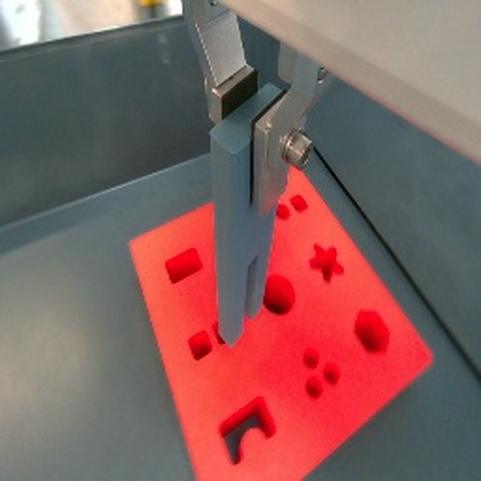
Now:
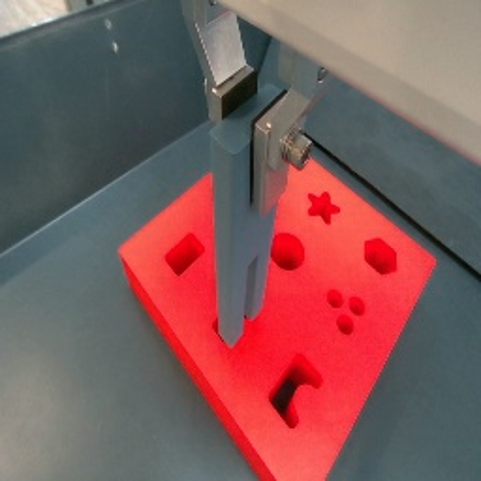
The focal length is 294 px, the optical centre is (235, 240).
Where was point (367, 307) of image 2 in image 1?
[341, 378]
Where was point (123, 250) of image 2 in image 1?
[133, 245]
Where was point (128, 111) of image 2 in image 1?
[169, 117]
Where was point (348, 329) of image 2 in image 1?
[315, 393]
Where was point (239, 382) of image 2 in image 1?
[199, 401]
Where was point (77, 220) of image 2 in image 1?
[110, 202]
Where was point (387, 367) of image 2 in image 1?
[358, 445]
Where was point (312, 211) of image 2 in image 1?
[314, 262]
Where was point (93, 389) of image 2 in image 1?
[86, 355]
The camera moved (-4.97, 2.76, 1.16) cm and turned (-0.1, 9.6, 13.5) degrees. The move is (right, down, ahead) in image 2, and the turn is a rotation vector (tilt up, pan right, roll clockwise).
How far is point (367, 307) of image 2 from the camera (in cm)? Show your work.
In image 1: (341, 378)
Lens distortion: small, but non-square pixels can throw off triangulation
Depth by eye ≈ 26.6 cm
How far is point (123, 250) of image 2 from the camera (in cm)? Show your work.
In image 1: (133, 245)
Lens distortion: small
Without the rotation = (133, 245) rotated by (0.1, -9.6, -13.5) degrees = (79, 276)
Parallax in x = 79 − 123 = -44 px
Pixels from centre = 79 − 235 = -156 px
Depth = (focal length × move right − pixels from centre × move ahead) ÷ parallax = (294 × (-4.97) − (-156) × 1.16) ÷ (-44) = (-1461.18 − (-180.96)) ÷ (-44) = -1280.22 ÷ (-44) = 29.1 cm
